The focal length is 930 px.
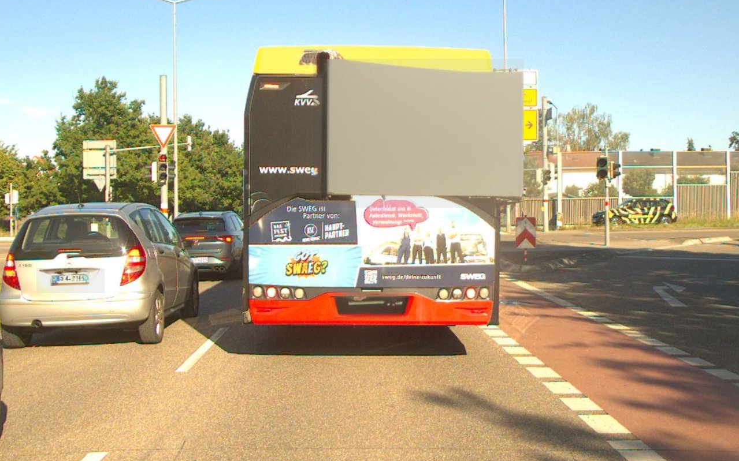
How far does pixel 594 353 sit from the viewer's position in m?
9.99

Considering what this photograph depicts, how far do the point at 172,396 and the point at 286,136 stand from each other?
8.72 ft

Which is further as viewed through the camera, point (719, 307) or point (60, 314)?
point (719, 307)

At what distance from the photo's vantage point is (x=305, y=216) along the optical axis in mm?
9056

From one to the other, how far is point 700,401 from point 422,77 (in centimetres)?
378

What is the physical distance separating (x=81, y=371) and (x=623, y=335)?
6.38 m

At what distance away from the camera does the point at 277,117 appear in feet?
29.6

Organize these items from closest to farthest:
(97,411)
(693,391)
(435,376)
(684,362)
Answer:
(97,411), (693,391), (435,376), (684,362)

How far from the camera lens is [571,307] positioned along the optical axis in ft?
48.1

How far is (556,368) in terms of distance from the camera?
9.05 m

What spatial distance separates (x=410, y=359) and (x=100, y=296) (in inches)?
139

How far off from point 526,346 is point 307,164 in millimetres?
3312

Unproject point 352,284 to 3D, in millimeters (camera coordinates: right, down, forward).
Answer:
(-169, 503, 9064)

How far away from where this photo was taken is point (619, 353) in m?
10.0

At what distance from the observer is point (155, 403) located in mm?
7477

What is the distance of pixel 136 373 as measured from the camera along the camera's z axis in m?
8.88

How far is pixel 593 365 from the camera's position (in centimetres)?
926

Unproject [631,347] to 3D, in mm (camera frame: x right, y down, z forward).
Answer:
(2939, 1247, 10459)

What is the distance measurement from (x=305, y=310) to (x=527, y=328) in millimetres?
3969

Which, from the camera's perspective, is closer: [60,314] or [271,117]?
[271,117]

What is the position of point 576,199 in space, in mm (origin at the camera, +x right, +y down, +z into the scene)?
(14519, -2073, 65386)

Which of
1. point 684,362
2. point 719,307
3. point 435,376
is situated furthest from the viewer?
point 719,307

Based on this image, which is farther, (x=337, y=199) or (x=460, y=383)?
(x=337, y=199)
